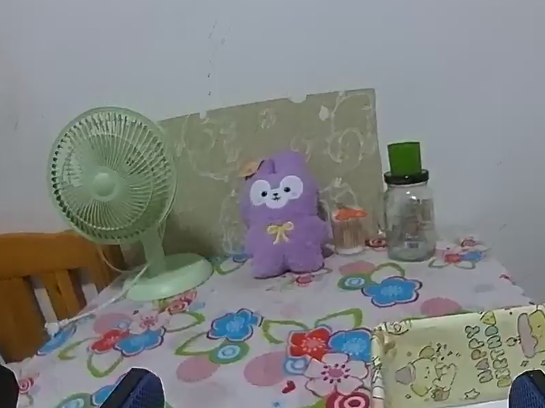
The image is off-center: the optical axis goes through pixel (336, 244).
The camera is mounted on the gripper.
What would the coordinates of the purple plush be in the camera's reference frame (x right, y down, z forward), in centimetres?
-9.2, -8.8, 68.4
